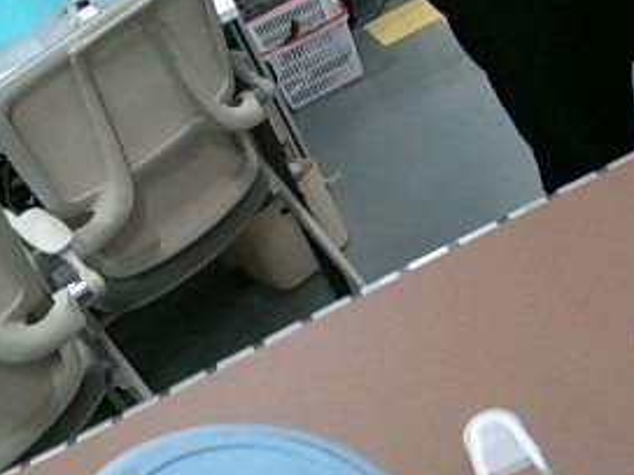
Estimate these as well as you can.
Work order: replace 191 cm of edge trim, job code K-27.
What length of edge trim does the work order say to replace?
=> 191 cm
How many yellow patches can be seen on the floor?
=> One
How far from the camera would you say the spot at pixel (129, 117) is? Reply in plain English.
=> Looks like 1.422 m.
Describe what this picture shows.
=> A tilted view over the edge of a brown surface with a rounded blue object on it, looking down at beige chairs, bins and a white and red basket on a grey floor.
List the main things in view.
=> chairs, brown tabletop, light-blue round object, bins, white basket
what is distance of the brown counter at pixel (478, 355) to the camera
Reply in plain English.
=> I'd estimate 0.544 m.
